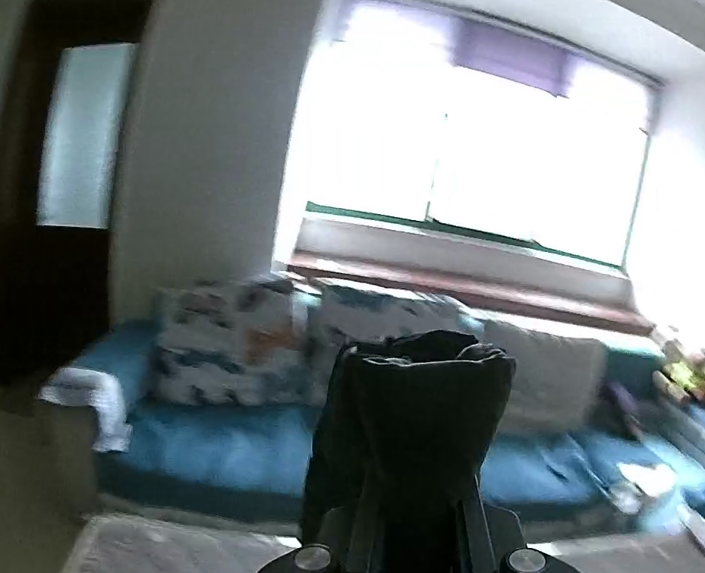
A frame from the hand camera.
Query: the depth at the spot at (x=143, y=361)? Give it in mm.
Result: 1743 mm
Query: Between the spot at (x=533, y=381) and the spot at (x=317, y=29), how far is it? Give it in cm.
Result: 186.7 cm
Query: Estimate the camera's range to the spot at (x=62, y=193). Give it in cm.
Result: 228.2 cm
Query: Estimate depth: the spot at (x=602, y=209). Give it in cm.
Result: 299.2 cm
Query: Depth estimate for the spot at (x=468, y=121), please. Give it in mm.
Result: 2835 mm
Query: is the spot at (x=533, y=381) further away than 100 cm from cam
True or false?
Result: true
